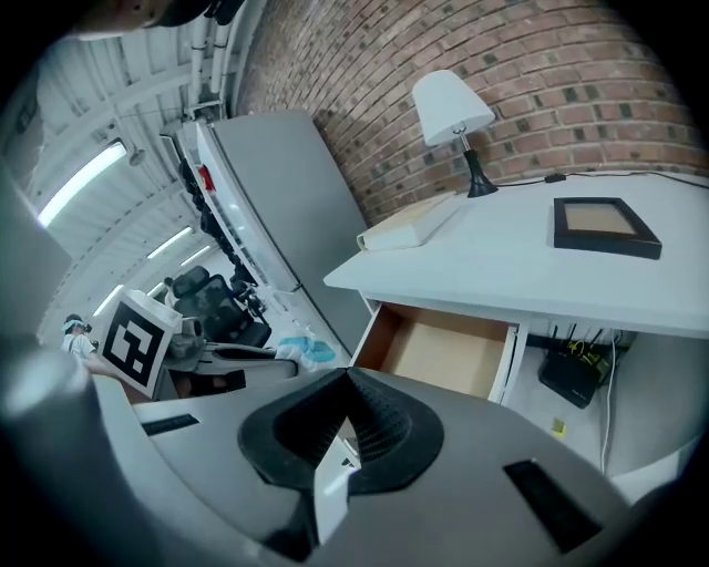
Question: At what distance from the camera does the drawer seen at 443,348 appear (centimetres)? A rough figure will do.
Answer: It's 34 centimetres away.

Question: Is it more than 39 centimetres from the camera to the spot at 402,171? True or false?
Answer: true

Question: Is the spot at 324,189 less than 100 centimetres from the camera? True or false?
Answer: true

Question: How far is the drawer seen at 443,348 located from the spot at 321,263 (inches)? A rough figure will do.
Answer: ~23 inches

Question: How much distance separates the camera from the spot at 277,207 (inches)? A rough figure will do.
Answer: Depth: 24 inches.

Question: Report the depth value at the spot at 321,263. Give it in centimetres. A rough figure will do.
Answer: Around 75 centimetres.

